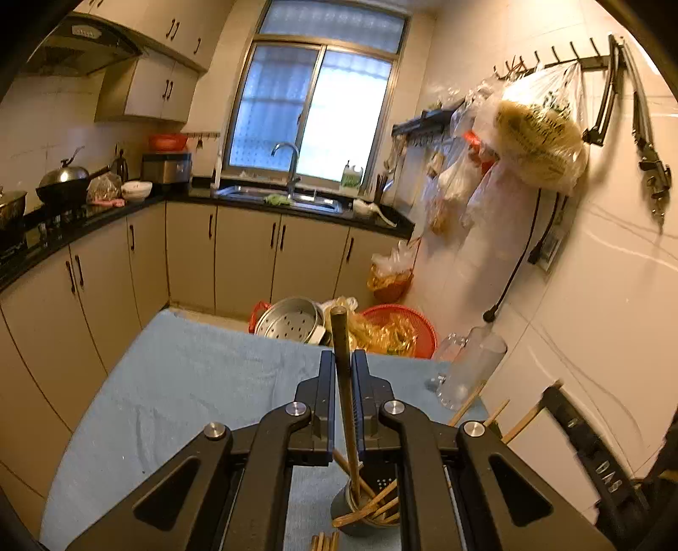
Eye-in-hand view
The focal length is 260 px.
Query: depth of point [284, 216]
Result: 1.29 m
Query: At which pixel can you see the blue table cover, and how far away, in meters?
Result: [187, 394], 0.33 m
